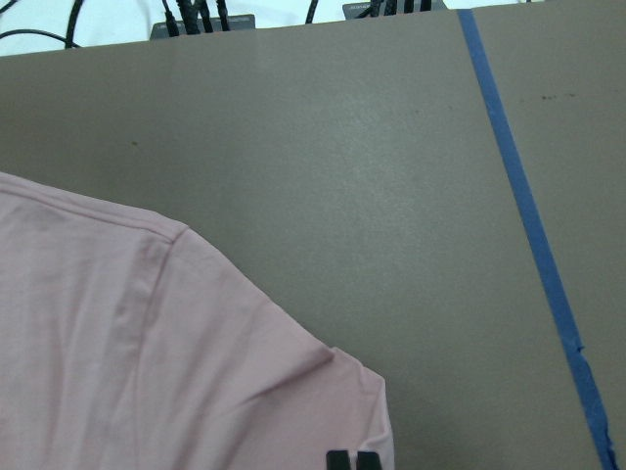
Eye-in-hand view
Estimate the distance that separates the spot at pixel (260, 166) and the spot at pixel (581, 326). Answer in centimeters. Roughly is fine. 19 cm
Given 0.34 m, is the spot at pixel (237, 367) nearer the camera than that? Yep
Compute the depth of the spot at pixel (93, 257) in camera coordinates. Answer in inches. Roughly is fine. 9 in
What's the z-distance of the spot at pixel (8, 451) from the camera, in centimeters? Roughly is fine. 20 cm
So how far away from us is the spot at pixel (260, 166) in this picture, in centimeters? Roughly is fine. 26 cm
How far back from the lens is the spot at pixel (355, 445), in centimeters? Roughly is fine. 20 cm
